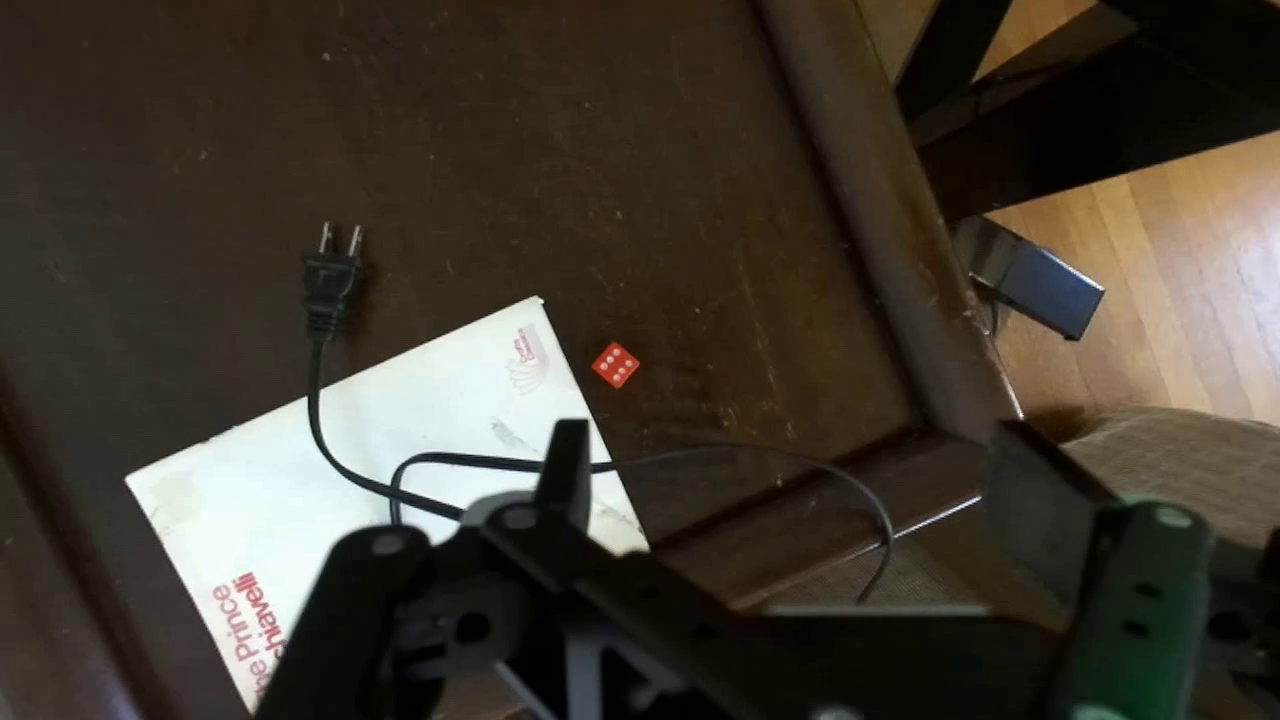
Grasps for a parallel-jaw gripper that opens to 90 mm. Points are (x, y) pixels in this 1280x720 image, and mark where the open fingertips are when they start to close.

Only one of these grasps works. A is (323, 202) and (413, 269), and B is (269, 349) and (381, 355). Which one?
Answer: B

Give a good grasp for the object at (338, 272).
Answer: [[271, 278], [365, 340]]

